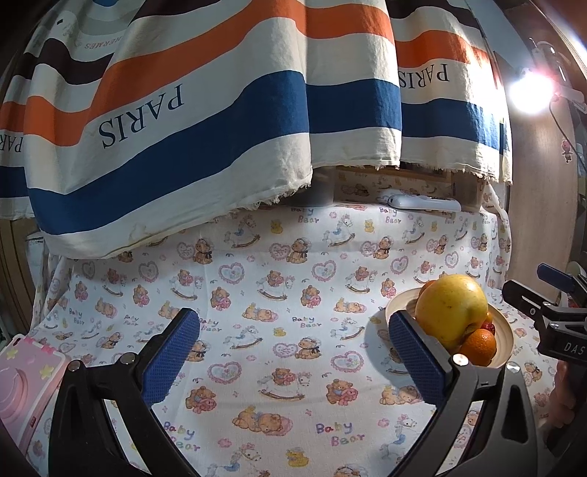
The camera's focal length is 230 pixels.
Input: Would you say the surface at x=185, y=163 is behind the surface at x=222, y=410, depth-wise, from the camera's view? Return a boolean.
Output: true
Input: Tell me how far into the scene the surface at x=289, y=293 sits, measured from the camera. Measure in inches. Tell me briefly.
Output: Its depth is about 12.7 inches.
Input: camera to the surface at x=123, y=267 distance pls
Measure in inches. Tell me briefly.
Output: The depth is 10.8 inches.
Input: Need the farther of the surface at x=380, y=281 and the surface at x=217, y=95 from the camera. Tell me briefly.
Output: The more distant is the surface at x=380, y=281.
